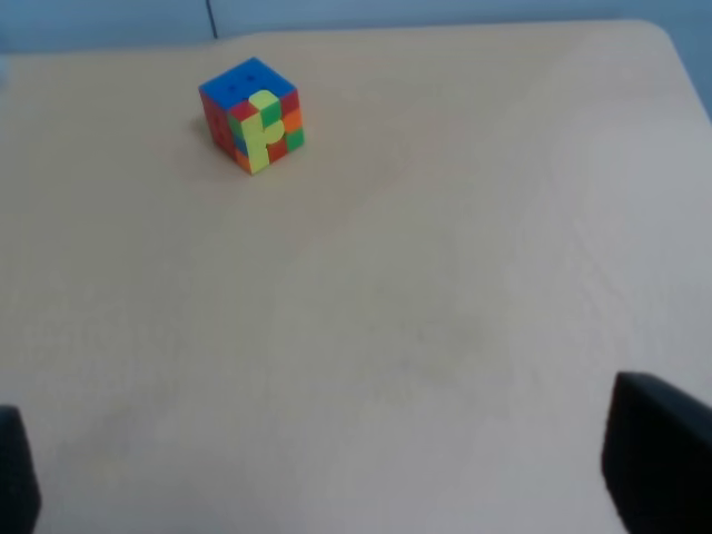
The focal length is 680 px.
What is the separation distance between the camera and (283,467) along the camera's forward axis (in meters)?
0.403

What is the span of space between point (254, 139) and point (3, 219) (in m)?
0.202

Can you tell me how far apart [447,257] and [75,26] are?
1.629 feet

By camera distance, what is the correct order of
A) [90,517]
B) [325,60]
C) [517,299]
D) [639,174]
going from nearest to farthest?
[90,517], [517,299], [639,174], [325,60]

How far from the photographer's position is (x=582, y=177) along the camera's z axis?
553mm

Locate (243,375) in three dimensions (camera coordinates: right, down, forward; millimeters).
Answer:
(-77, 61, 442)

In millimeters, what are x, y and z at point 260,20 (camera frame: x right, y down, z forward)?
(-106, -273, 719)

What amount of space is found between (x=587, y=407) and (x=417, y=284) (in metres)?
0.140

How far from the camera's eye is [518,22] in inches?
28.58

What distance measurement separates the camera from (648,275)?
19.23 inches

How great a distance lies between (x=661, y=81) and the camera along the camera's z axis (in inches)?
25.02

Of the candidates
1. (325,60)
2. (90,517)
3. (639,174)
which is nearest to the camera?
(90,517)

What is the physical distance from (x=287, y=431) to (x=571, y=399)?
0.580 ft

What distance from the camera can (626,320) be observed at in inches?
18.28

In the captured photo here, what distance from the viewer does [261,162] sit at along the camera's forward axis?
0.560 meters

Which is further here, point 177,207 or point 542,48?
point 542,48

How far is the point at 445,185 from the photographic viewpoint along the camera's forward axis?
550 millimetres

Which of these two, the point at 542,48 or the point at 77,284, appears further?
the point at 542,48

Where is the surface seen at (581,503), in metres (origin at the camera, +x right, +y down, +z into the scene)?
(0.123, 0.125, 0.388)

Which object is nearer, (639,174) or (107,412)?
(107,412)

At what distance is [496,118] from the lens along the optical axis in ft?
1.979

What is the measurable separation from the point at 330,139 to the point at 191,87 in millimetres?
156

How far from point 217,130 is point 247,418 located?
25.9 centimetres
